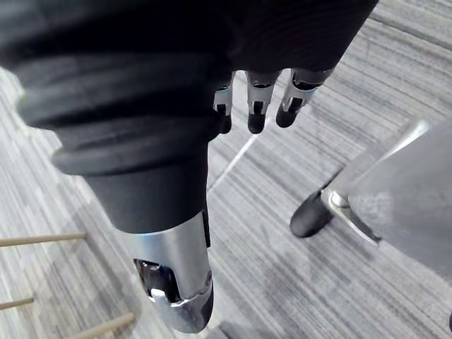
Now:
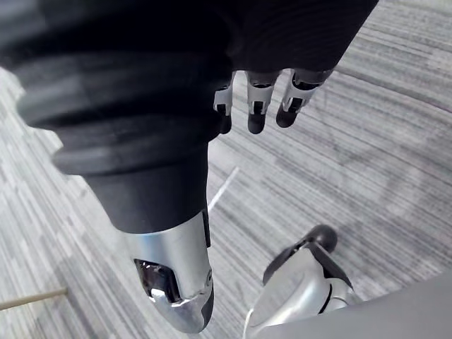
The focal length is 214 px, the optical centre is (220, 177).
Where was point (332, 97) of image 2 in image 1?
[377, 48]
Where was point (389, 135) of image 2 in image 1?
[432, 87]
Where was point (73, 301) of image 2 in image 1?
[92, 245]
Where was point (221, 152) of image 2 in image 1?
hidden
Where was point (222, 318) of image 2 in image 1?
[245, 258]
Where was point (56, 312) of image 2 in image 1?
[74, 255]
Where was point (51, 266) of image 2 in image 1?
[68, 213]
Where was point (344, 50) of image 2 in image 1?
on the gripper
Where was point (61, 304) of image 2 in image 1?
[80, 248]
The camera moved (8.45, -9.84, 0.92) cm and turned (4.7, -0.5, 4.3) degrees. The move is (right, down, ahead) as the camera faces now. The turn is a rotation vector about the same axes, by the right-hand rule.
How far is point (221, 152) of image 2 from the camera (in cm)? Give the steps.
Match in image 1: hidden, so can't triangulate
Depth by eye: about 63.0 cm
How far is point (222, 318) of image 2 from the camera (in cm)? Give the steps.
Match in image 1: (245, 258)
Lens distortion: small
With the camera's turn undone = (245, 258) rotated by (-4.7, 0.5, -4.3) degrees = (255, 277)
Disparity in y = 277 - 318 = -41 px
Pixels from centre = 277 - 177 = 100 px
Depth = (focal length * move down - pixels from centre * move ahead) / disparity = (214 * (-9.84) - 100 * 0.92) / (-41) = (-2105.76 - 92) / (-41) = -2197.76 / (-41) = 53.6 cm
